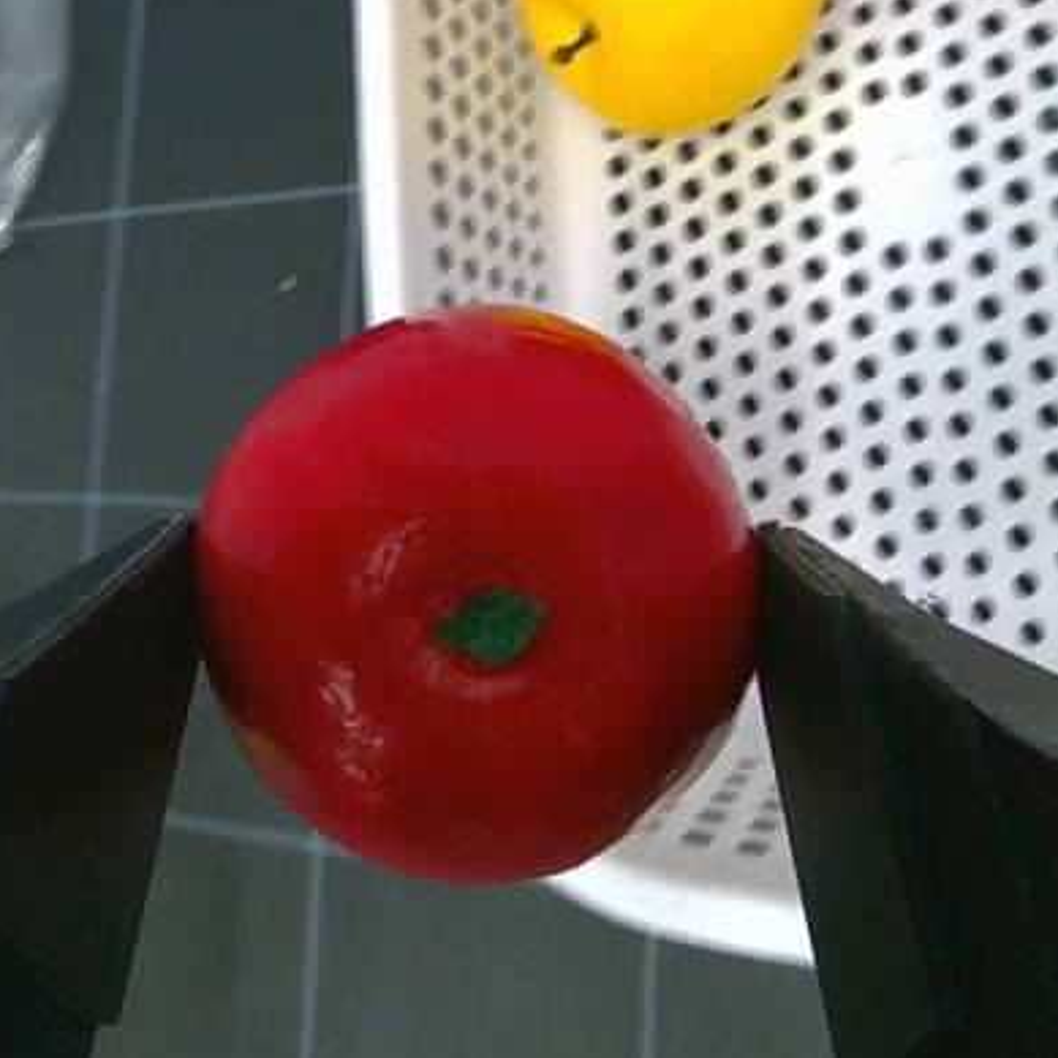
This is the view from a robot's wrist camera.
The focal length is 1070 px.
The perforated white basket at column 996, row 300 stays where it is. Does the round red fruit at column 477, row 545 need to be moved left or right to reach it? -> right
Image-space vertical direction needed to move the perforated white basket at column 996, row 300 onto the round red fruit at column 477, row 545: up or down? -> down
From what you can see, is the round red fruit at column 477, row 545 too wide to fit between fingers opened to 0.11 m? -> no
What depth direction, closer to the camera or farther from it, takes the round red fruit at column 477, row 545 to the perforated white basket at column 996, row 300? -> farther
